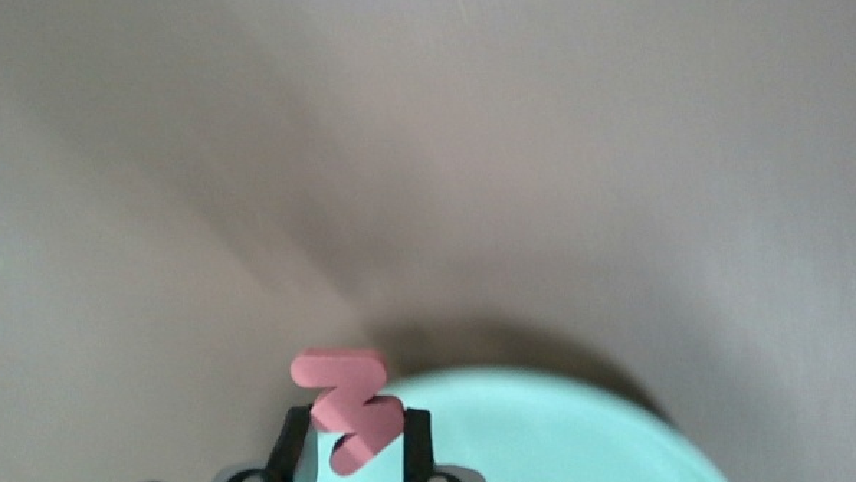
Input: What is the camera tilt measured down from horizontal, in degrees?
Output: 72
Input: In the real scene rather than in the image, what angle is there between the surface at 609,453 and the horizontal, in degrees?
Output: 10
